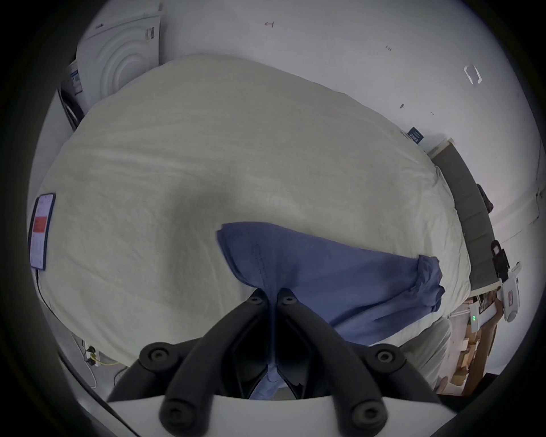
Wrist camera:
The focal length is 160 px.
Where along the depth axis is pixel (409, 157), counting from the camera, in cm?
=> About 61.8 centimeters.
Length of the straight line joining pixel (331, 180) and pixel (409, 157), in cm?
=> About 70.9 centimeters.
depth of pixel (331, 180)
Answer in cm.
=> About 33.1 centimeters.
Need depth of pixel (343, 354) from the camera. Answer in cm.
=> About 4.3 centimeters.
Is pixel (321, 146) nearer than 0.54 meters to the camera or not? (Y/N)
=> Y.
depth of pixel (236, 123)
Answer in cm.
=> About 31.5 centimeters.
